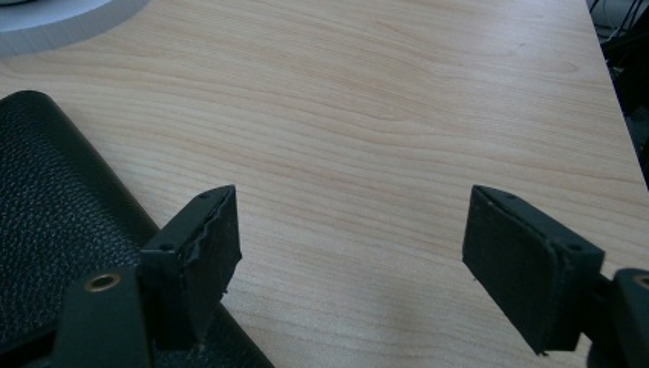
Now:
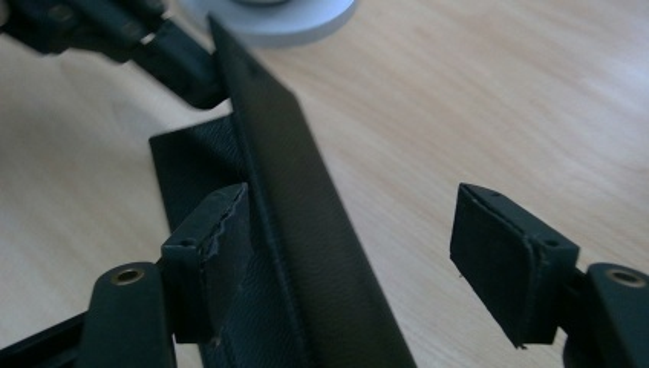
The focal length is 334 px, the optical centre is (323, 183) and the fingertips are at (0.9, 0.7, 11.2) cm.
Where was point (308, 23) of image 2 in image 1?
[79, 11]
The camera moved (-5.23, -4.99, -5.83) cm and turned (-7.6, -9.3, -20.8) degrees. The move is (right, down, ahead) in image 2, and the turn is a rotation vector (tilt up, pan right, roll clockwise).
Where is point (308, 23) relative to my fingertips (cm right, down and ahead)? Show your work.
Match in image 1: (79, 11)
Lens distortion: small
Corrected for the turn = (79, 11) rotated by (7.6, 9.3, 20.8) degrees = (217, -100)
Parallax in y = -100 - 23 = -123 px
Pixels from centre = -100 - 183 = -283 px
Depth = (focal length * move down - pixels from centre * move ahead) / parallax = (334 * (-4.99) - (-283) * (-5.83)) / (-123) = (-1666.66 - 1649.89) / (-123) = -3316.55 / (-123) = 27.0 cm
Right of the camera = (x - centre x) * depth / focal length = (308 - 323) * 27.0 / 334 = -1.2 cm
Down from the camera = (y - centre y) * depth / focal length = (23 - 183) * 27.0 / 334 = -12.9 cm
Offset = (right, down, depth) - fingertips = (-1.2, -12.9, 27.0) - (0.9, 0.7, 11.2) = (-2.1, -13.6, 15.8) cm
If I closed now, would that point be between the fingertips? no
